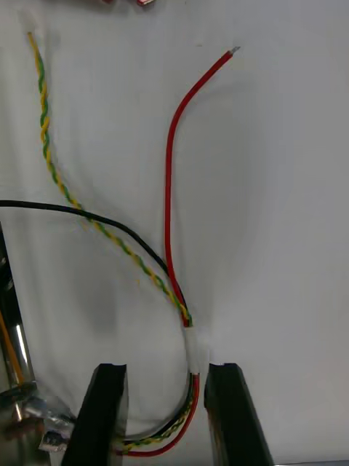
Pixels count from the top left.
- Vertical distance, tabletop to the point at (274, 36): 0.0 cm
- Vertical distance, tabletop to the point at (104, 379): 2.6 cm
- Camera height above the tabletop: 10.1 cm
